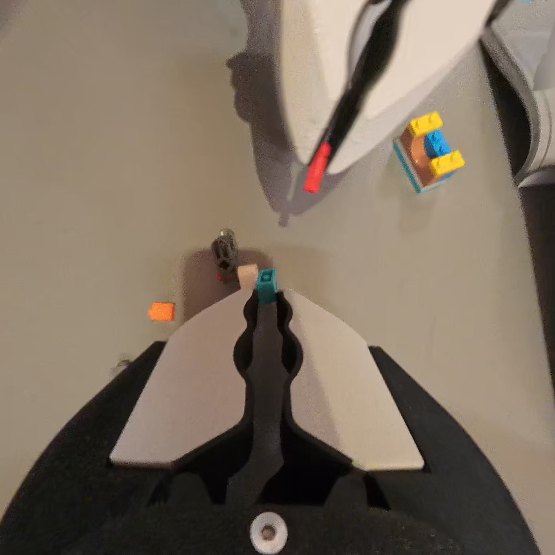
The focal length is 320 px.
### Not the pixel distance, the real one: how far is point 52,123 from point 253,222?
(a) 0.08 meters
(b) 0.18 meters
(c) 0.12 meters
c

### I'd like the distance from the camera to point 89,505.
(a) 0.01 meters
(b) 0.11 meters
(c) 0.05 meters
(d) 0.02 meters
c

### What distance separates point 52,123 from the camera?
(a) 0.37 meters
(b) 0.18 meters
b

### What's nearer the camera in this picture, point 381,83 or point 253,222?
(a) point 253,222
(b) point 381,83
b

### How much distance separates the camera from point 35,434?
(a) 0.22 meters
(b) 0.35 meters
(c) 0.14 meters
c

### which of point 381,144 and point 298,438 does the camera see from farther away
(a) point 298,438
(b) point 381,144
b

